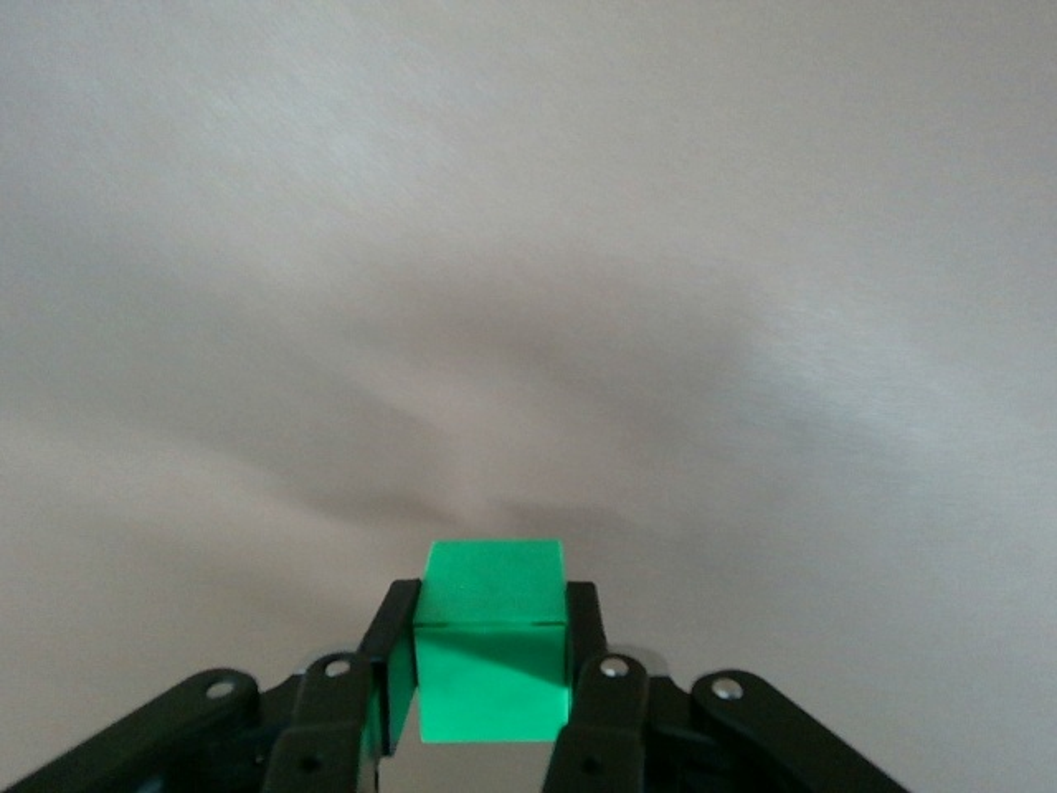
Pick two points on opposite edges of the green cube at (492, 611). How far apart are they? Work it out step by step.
Physical size ~ 4.7 cm
Edge pixels: (492, 541), (492, 742)
Size in the image = 742 - 541 = 201 px
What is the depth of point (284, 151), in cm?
19.6
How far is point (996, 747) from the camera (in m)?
0.281
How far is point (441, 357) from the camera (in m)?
0.217
